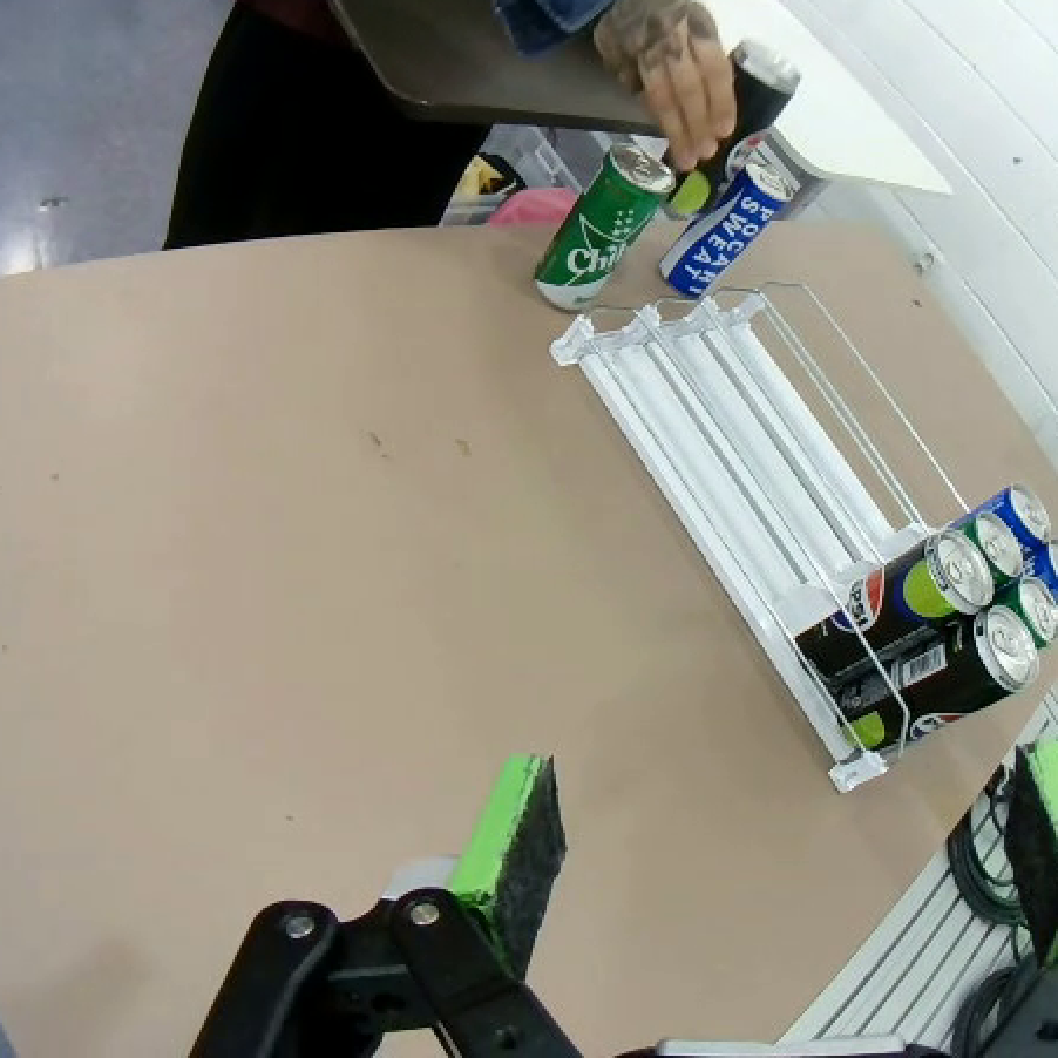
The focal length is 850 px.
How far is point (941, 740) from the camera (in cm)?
63.7
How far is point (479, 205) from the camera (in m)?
1.878
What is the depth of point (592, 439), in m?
0.581
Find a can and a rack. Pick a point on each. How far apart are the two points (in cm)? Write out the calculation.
Can: pixel (625, 195), depth ≈ 54.9 cm
Rack: pixel (765, 449), depth ≈ 67.6 cm
Gap across the image ≈ 19.7 cm
Depth gap = 67.6 − 54.9 = 12.7 cm
Total distance = √(gap across the image² + depth gap²) = √(19.7² + 12.7²) = 23.4 cm
